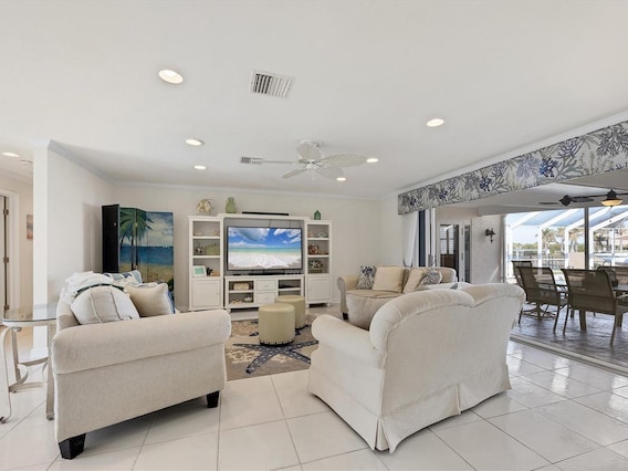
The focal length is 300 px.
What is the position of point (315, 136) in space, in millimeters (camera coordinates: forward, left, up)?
(3246, -25, 1059)

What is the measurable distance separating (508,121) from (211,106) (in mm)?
2746

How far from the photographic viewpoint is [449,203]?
4944 millimetres

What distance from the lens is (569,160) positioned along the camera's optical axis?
3080mm

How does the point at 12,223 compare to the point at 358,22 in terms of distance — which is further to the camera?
the point at 12,223

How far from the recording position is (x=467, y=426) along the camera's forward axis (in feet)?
6.86

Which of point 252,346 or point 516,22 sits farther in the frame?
point 252,346

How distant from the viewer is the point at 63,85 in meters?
2.29

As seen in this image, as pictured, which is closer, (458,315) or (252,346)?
(458,315)

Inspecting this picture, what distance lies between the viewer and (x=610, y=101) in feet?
7.99

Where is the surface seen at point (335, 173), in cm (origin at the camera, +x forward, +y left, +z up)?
(366, -27, 75)

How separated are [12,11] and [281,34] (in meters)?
1.36

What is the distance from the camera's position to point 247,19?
1617 mm

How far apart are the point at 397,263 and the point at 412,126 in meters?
3.88

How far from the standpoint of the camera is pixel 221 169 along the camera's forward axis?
15.6 feet

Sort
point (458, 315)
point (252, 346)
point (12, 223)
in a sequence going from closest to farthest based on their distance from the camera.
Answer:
point (458, 315) → point (252, 346) → point (12, 223)

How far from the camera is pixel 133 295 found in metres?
2.50

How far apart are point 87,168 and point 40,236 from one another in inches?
55.6

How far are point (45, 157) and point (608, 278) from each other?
673 centimetres

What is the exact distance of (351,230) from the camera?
23.4 feet

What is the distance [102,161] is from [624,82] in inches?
222

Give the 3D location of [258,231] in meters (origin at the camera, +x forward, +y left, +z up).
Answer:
(6.24, 1.13, 0.08)

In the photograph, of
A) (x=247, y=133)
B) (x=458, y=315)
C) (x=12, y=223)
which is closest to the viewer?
(x=458, y=315)
